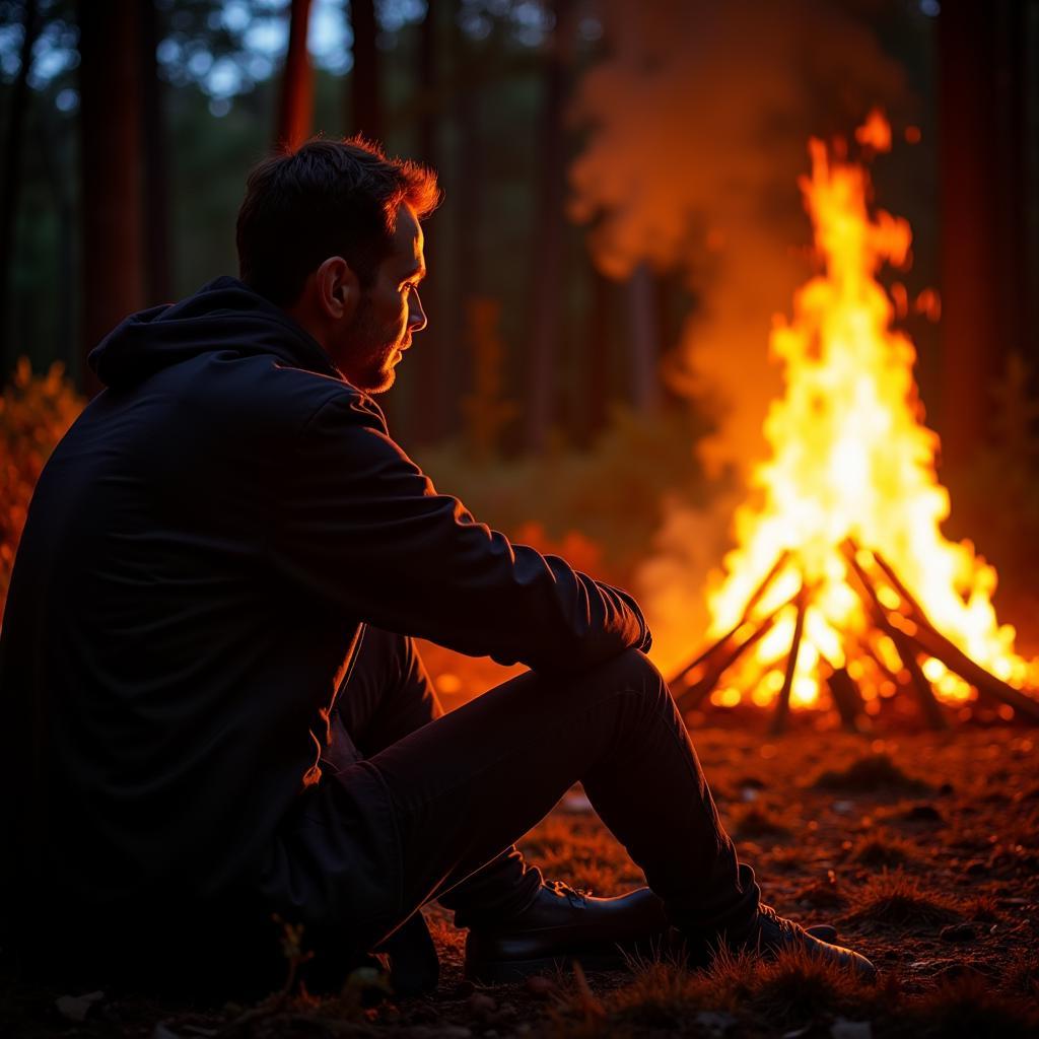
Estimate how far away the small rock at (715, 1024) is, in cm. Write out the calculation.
Opposite edges: (696, 1023), (735, 1023)
Actual size: about 7.3 cm
Size in pixels = 735 - 696 = 39 px
Focal length: about 1280 px
Distance = focal length * actual size / size in pixels = 1280 * 7.3 / 39 = 239.6 cm
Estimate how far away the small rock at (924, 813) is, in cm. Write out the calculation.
Opposite edges: (902, 816), (941, 817)
Actual size: about 13.7 cm
Size in pixels = sqrt((941 - 902)^2 + (817 - 816)^2) = 39 px
Distance = focal length * actual size / size in pixels = 1280 * 13.7 / 39 = 449.6 cm
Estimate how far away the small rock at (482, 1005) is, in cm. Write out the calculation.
Opposite edges: (468, 1005), (496, 1005)
Actual size: about 5.6 cm
Size in pixels = 496 - 468 = 28 px
Distance = focal length * actual size / size in pixels = 1280 * 5.6 / 28 = 256.0 cm
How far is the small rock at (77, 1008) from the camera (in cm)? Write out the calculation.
Opposite edges: (55, 1003), (103, 999)
Actual size: about 8.9 cm
Size in pixels = sqrt((103 - 55)^2 + (1003 - 999)^2) = 48 px
Distance = focal length * actual size / size in pixels = 1280 * 8.9 / 48 = 237.3 cm
